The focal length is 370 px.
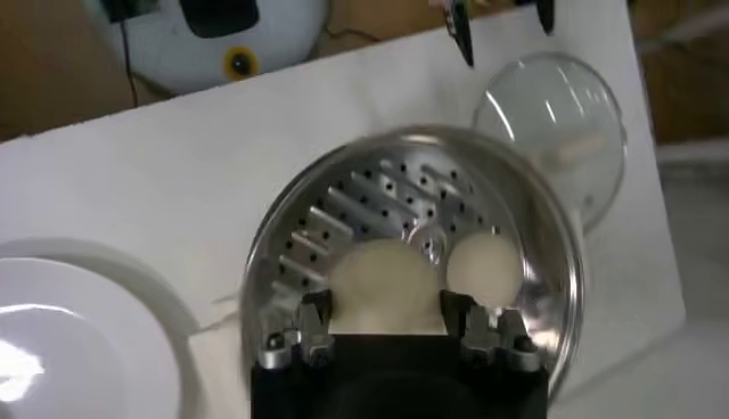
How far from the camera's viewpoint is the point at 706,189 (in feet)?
3.97

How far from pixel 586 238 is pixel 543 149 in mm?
164

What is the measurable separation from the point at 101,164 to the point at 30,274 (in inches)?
5.24

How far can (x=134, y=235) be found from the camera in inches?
16.70

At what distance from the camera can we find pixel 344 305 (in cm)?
23.1

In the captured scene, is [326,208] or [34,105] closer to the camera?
[326,208]

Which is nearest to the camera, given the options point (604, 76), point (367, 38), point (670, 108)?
point (604, 76)

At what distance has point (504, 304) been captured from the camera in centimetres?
34.8

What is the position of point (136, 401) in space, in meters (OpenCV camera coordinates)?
(-0.266, 0.218, 0.423)

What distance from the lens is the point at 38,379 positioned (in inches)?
15.90

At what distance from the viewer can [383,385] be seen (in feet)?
0.43

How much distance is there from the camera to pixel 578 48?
0.57 metres

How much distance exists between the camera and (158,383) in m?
0.42

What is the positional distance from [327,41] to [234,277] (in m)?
0.97

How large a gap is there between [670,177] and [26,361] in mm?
1756

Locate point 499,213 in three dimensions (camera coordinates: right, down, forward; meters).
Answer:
(0.132, 0.002, 0.377)

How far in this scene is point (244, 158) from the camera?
45.2 centimetres

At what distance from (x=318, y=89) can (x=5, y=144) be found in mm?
338

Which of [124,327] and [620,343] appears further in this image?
[620,343]

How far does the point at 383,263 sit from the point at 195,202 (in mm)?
302

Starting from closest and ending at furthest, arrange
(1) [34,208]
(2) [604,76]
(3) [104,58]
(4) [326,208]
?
(4) [326,208] < (1) [34,208] < (2) [604,76] < (3) [104,58]

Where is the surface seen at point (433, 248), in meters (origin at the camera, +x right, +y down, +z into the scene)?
(0.064, 0.037, 0.370)

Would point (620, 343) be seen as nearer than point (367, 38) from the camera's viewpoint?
Yes
